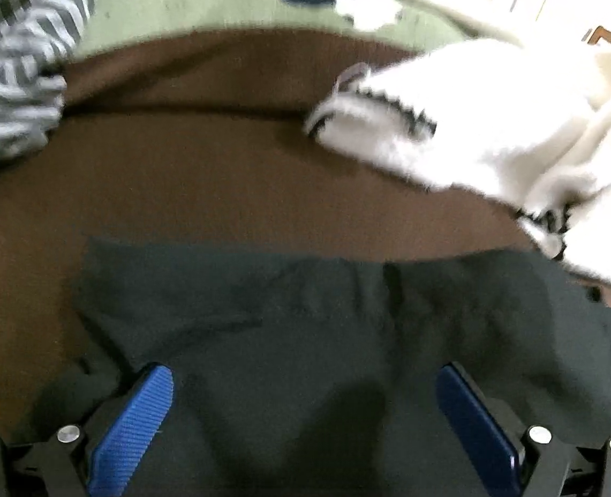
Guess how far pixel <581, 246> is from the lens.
About 20.3 cm.
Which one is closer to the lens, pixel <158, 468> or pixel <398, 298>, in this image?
Pixel <158, 468> is closest.
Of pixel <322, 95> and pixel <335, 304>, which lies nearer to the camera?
That's pixel <335, 304>.
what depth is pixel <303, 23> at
I'd estimate 19.4 cm.
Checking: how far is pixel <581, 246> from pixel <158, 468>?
My estimate is 32.5 cm.
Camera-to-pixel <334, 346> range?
I'd estimate 15.2 cm.
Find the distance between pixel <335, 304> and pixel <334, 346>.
Somewhere around 2.2 cm.
